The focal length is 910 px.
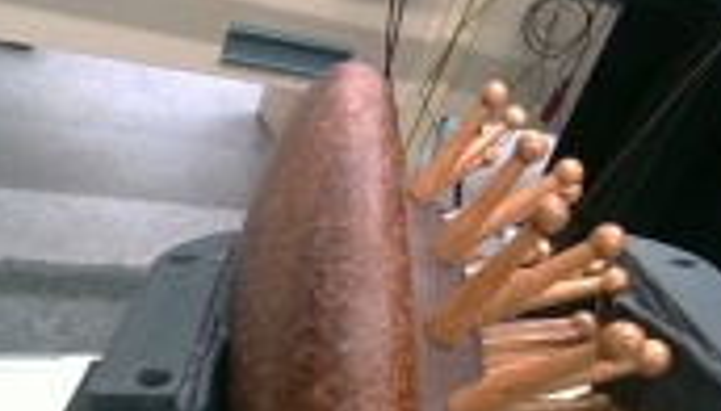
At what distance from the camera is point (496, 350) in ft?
0.35

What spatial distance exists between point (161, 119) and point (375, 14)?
0.65 metres

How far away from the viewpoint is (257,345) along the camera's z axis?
0.267ft

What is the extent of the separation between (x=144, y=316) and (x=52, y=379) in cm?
30.9

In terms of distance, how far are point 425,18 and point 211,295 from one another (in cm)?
143.8

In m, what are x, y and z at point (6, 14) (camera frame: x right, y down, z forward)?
(-0.492, -0.264, 1.262)

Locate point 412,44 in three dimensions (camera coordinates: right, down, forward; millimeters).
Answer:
(85, -263, 1517)

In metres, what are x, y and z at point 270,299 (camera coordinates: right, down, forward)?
(-0.008, 0.009, 0.083)

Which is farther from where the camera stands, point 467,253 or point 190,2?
point 190,2

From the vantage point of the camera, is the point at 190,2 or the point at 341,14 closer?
the point at 190,2

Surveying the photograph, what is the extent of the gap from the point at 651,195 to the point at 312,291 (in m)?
1.36

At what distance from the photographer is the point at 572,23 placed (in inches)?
63.04

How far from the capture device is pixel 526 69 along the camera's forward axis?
163.0 centimetres

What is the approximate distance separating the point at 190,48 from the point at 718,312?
1351mm

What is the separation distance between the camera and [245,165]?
1898 mm

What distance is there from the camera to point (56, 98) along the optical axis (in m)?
1.84

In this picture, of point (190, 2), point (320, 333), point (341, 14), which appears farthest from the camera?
point (341, 14)

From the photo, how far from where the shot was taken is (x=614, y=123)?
4.549 feet

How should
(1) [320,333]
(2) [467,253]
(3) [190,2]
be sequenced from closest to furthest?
(1) [320,333]
(2) [467,253]
(3) [190,2]

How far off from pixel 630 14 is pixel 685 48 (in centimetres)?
9.3

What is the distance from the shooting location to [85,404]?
0.08m

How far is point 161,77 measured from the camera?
6.869 ft
